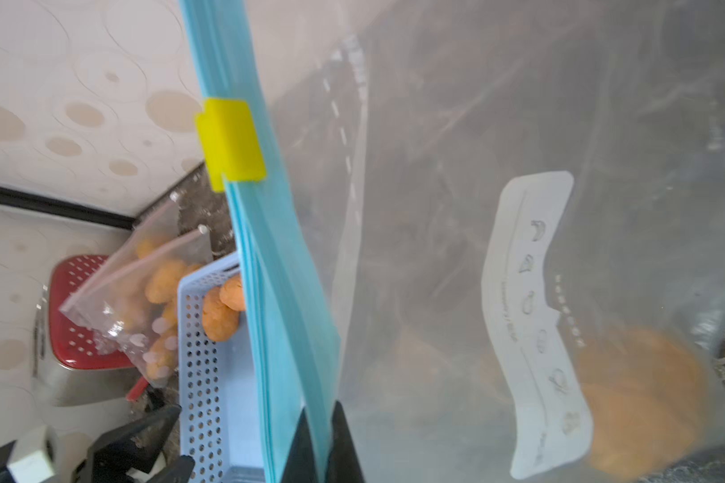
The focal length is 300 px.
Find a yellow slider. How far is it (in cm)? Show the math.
Location: (230, 144)
Endpoints: (218, 98), (239, 181)
Apparent size = √((239 − 218)² + (181 − 98)²) = 86 px
Actual size ≈ 1.9 cm
Depth = focal length × actual size ÷ apparent size = 300 × 1.9 ÷ 86 = 6.6 cm
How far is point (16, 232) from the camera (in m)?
0.700
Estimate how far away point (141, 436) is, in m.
0.324
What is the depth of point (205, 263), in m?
0.589
